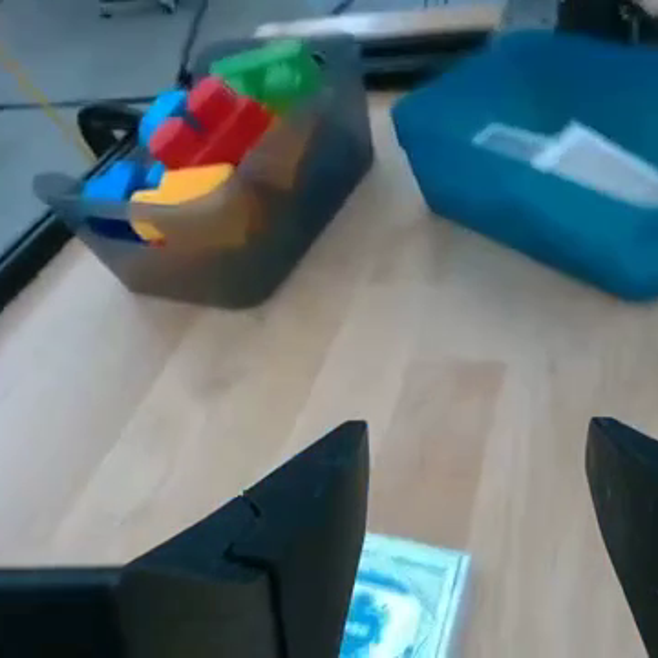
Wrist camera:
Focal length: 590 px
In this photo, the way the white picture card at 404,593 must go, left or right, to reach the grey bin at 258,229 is left.
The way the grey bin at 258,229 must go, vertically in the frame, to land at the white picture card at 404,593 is down.
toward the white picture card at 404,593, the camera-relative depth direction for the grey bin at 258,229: closer
